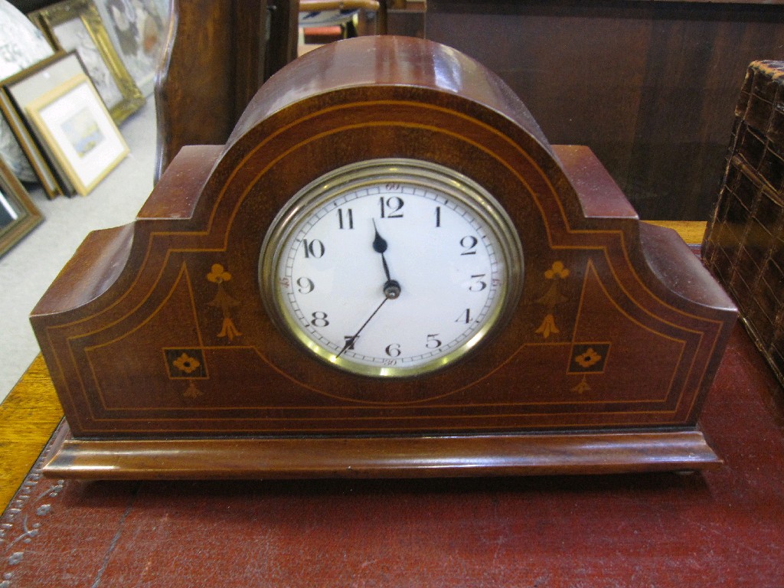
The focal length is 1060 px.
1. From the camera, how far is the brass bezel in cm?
The scene depth at the brass bezel is 39.0 centimeters.
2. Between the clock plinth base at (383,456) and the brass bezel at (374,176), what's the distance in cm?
A string stretched from the clock plinth base at (383,456) to the brass bezel at (374,176) would measure 12.4 centimeters.
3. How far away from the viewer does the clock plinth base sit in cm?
The clock plinth base lies at roughly 44.4 centimeters from the camera.
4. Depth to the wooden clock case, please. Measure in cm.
Along the camera's viewing axis, the wooden clock case is 44.8 centimeters out.
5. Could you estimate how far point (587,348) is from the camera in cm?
Relative to the camera, point (587,348) sits at a depth of 43.4 centimeters.
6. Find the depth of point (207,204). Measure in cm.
Seen from the camera, point (207,204) lies at a depth of 39.6 centimeters.
